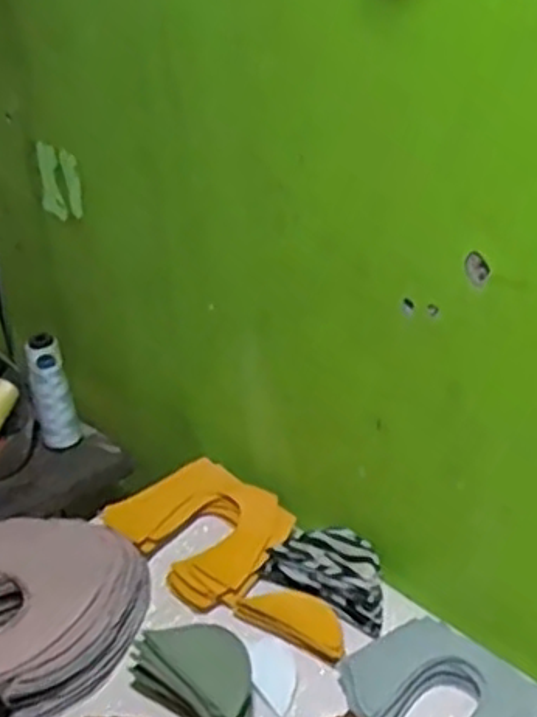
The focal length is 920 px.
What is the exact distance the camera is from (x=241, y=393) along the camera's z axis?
963 millimetres

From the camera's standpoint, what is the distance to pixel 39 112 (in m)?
1.027

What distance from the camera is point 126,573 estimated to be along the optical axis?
0.818m

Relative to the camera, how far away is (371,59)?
0.645 meters

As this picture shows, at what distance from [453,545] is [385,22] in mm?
409

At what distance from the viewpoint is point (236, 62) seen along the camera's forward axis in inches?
29.64

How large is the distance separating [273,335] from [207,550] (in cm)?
21.7

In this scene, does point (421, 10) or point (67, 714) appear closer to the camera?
point (421, 10)

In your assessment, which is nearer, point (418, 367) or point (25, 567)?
point (418, 367)

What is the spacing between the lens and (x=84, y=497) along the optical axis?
103.2 cm

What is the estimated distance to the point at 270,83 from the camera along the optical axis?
0.733m

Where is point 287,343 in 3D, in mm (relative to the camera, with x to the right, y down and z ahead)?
(18, -13, 854)

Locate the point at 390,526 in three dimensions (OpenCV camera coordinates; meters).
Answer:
(0.107, 0.149, 0.806)

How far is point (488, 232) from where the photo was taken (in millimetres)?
622

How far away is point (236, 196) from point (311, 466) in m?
0.270

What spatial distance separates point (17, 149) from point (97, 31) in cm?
20.8

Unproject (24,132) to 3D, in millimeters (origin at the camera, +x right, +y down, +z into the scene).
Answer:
(-271, -249, 1034)

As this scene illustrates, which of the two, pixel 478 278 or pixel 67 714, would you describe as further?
pixel 67 714

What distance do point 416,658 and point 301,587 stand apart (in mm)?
133

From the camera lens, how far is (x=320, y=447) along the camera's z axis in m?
0.873

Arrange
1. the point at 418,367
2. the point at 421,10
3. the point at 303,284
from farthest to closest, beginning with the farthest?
the point at 303,284 → the point at 418,367 → the point at 421,10

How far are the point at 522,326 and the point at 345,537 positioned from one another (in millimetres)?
302

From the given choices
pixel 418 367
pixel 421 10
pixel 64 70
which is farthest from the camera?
pixel 64 70
